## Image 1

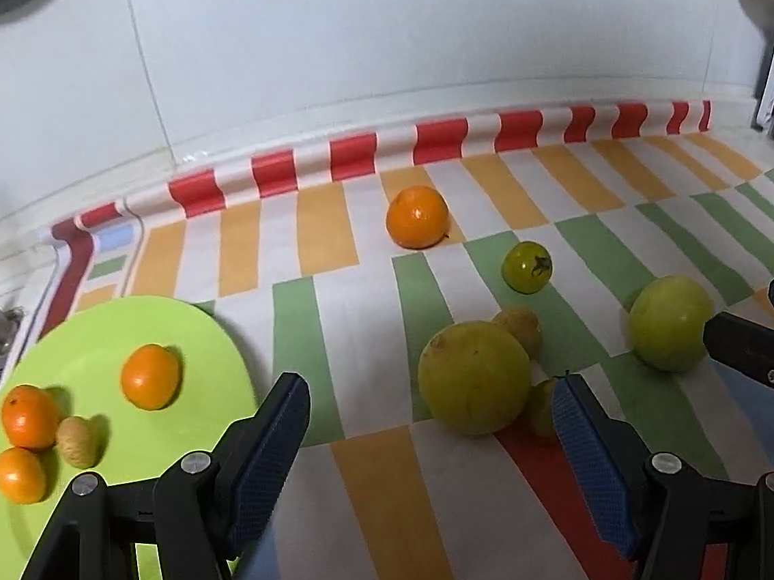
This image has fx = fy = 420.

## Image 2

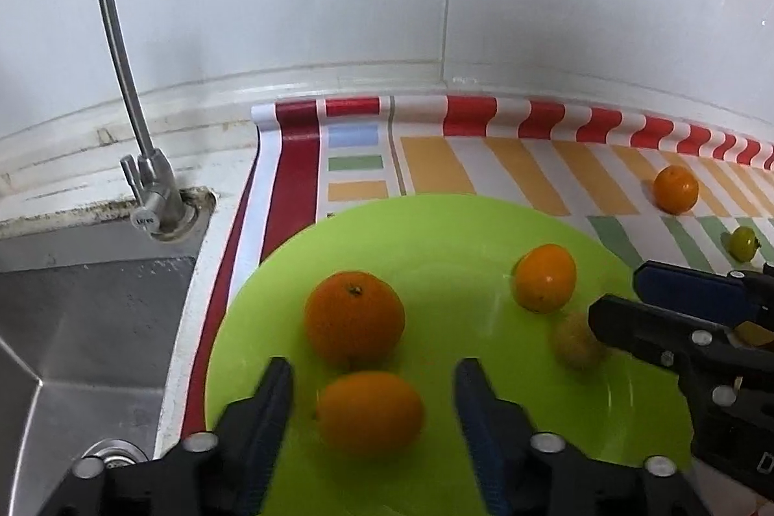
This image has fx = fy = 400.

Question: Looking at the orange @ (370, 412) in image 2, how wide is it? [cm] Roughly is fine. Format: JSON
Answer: {"answer_cm": 4}

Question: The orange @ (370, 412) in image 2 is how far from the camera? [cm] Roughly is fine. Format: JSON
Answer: {"answer_cm": 12}

